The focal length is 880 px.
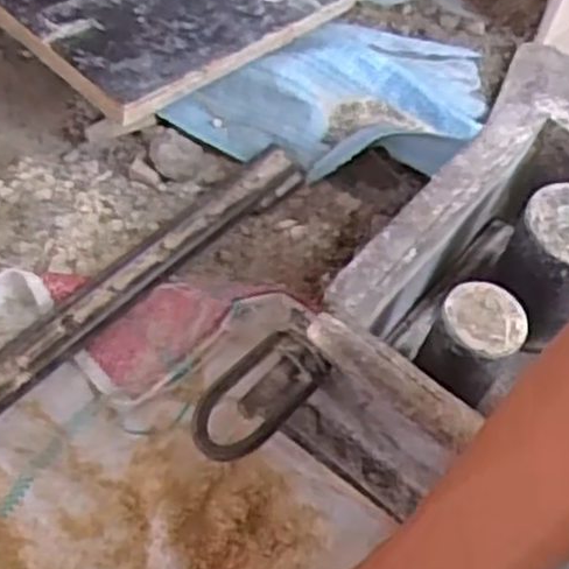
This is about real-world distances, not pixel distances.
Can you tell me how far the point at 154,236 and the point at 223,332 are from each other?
8.4 cm

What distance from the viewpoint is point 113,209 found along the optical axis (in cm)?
60.5

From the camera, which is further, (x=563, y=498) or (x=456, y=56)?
(x=456, y=56)

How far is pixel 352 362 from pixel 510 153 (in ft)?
0.58

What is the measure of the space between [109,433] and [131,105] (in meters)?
0.21

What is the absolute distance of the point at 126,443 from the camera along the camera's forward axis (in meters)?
0.51

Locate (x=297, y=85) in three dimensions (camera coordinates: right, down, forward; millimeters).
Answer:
(10, -148, 648)

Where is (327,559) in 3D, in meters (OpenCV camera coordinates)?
(0.023, 0.150, 0.493)

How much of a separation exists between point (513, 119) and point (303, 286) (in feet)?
0.58

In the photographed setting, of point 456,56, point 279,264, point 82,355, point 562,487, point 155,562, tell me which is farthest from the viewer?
point 456,56

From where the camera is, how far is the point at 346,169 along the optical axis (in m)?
0.64

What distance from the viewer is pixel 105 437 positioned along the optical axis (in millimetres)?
512

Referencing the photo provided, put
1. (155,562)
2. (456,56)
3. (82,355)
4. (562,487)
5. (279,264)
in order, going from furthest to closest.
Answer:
(456,56) > (279,264) > (82,355) > (155,562) > (562,487)

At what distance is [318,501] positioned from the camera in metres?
0.52

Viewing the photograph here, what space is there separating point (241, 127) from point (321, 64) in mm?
76

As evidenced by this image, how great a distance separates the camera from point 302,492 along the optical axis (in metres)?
0.52

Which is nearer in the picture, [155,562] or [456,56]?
[155,562]

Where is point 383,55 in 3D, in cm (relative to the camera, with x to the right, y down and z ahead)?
(7.7, -17.9, 67.8)

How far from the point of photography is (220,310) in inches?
21.80

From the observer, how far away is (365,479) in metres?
0.50

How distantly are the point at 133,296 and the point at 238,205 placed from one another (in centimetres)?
9.8

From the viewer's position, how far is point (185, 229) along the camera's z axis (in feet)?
1.91

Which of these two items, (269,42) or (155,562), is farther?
(269,42)
